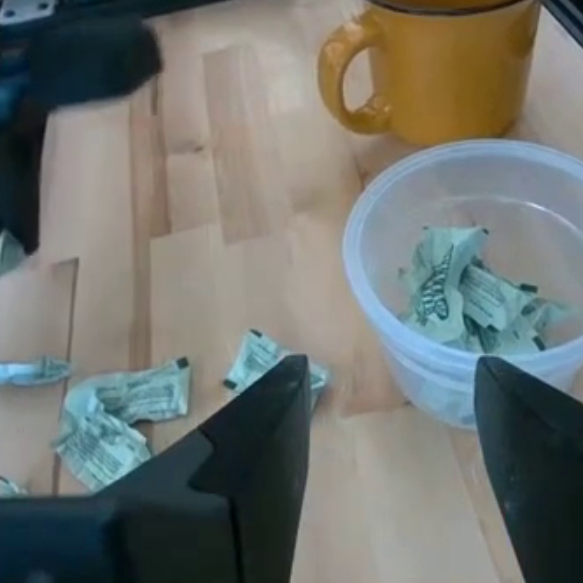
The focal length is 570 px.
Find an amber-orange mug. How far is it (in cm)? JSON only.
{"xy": [445, 28], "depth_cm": 28.9}
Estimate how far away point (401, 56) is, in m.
0.312
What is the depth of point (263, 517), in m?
0.069
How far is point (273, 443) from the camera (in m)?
0.073
